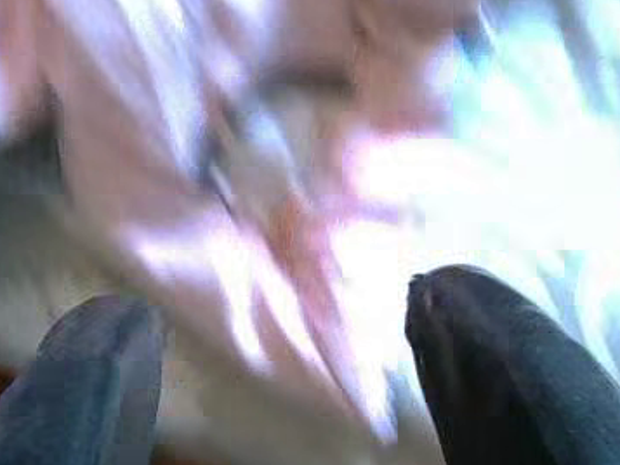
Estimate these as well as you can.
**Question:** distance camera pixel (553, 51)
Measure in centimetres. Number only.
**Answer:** 26.1

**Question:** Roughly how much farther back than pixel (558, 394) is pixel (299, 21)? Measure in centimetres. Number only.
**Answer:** 17.1

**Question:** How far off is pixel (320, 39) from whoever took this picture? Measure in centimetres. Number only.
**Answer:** 24.0

